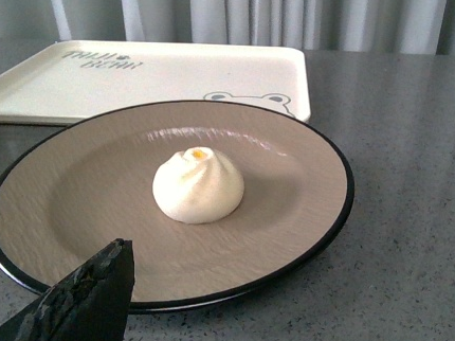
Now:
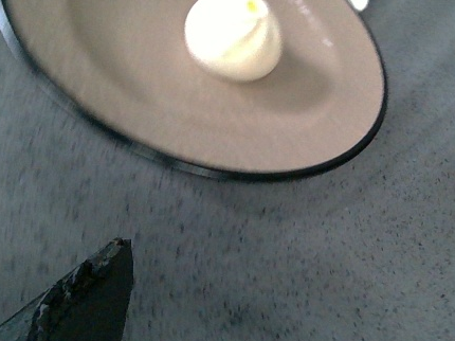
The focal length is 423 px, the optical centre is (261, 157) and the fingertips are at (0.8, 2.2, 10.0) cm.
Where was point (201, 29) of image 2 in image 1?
[165, 192]
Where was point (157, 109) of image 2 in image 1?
[150, 273]
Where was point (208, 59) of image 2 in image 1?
[182, 213]
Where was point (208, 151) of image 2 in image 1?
[202, 286]
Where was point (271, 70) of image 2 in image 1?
[241, 197]
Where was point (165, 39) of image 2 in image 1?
[143, 216]
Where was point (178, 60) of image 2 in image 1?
[159, 227]
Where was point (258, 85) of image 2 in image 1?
[235, 214]
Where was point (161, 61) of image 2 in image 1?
[144, 235]
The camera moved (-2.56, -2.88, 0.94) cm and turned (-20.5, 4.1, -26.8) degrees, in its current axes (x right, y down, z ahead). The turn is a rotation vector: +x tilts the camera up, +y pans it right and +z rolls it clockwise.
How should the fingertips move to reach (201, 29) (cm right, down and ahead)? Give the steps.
Match in image 1: (165, 192)
Lens distortion: small
With the camera's turn undone = (165, 192) rotated by (20.5, -4.1, 26.8) degrees = (158, -17)
Disparity in y = -17 - 29 = -46 px
Pixels from centre = -17 - 157 = -174 px
Depth = (focal length * move down - pixels from centre * move ahead) / disparity = (423 * (-2.88) - (-174) * 0.94) / (-46) = (-1218.24 - (-163.56)) / (-46) = -1054.68 / (-46) = 22.9 cm
Right of the camera = (x - centre x) * depth / focal length = (201 - 261) * 22.9 / 423 = -3.2 cm
Down from the camera = (y - centre y) * depth / focal length = (29 - 157) * 22.9 / 423 = -6.9 cm
Offset = (right, down, depth) - fingertips = (-3.2, -6.9, 22.9) - (0.8, 2.2, 10.0) = (-4.0, -9.1, 12.9) cm
If I closed now, would that point be between the fingertips? no
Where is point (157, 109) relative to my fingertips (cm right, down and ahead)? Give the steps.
Match in image 1: (150, 273)
Lens distortion: small
With the camera's turn undone = (150, 273) rotated by (20.5, -4.1, 26.8) degrees = (113, 55)
Disparity in y = 55 - 109 = -54 px
Pixels from centre = 55 - 157 = -102 px
Depth = (focal length * move down - pixels from centre * move ahead) / disparity = (423 * (-2.88) - (-102) * 0.94) / (-54) = (-1218.24 - (-95.88)) / (-54) = -1122.36 / (-54) = 20.8 cm
Right of the camera = (x - centre x) * depth / focal length = (157 - 261) * 20.8 / 423 = -5.1 cm
Down from the camera = (y - centre y) * depth / focal length = (109 - 157) * 20.8 / 423 = -2.4 cm
Offset = (right, down, depth) - fingertips = (-5.1, -2.4, 20.8) - (0.8, 2.2, 10.0) = (-5.9, -4.6, 10.8) cm
If I closed now, would that point be between the fingertips? no
